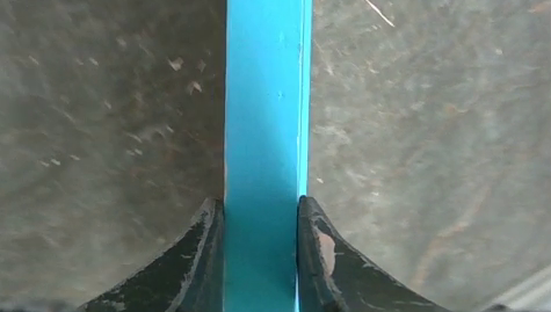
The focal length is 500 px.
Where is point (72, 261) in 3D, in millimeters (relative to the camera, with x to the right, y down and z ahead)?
(-149, 77, 367)

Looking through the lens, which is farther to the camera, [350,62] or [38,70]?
[350,62]

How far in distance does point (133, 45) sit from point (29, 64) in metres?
0.076

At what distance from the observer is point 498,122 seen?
2.180 feet

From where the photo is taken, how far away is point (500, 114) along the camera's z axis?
66.5 centimetres

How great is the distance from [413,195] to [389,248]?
0.068 metres

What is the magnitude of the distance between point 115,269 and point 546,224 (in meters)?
0.653

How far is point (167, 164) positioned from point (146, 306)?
0.338 meters

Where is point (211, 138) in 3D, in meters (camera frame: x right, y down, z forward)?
(-0.054, -0.015, 0.423)

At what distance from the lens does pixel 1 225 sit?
1.109 ft

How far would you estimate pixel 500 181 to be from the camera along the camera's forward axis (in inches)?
26.72

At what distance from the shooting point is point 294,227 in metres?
0.134

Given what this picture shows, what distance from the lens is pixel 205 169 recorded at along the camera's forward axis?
0.423m

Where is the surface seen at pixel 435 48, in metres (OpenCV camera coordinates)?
(0.185, -0.125, 0.579)

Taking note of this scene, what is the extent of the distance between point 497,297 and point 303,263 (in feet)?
2.201

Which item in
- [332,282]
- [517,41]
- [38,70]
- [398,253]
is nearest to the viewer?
[332,282]

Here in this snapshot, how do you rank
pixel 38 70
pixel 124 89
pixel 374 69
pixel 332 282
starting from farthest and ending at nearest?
pixel 374 69 → pixel 124 89 → pixel 38 70 → pixel 332 282

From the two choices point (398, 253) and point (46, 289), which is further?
point (398, 253)

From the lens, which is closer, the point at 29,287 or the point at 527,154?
the point at 29,287

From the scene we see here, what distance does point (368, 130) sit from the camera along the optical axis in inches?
20.78

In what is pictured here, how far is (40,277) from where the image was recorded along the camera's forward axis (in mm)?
355

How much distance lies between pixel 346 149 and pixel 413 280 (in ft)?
0.637

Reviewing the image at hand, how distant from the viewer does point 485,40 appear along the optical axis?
24.93 inches
